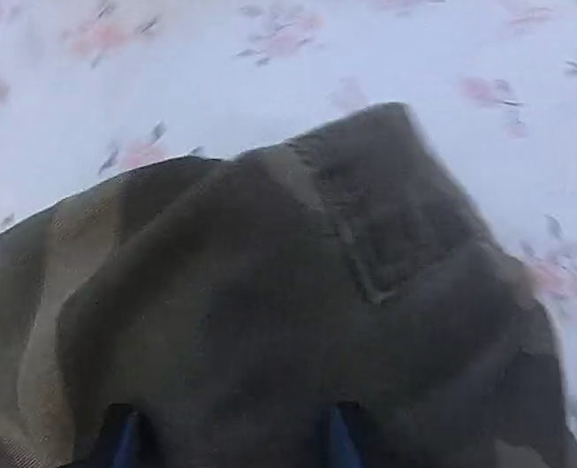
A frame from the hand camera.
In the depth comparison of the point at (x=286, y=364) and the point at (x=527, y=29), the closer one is the point at (x=286, y=364).
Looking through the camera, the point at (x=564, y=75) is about 29.9cm away.
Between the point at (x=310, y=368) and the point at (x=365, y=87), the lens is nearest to the point at (x=310, y=368).
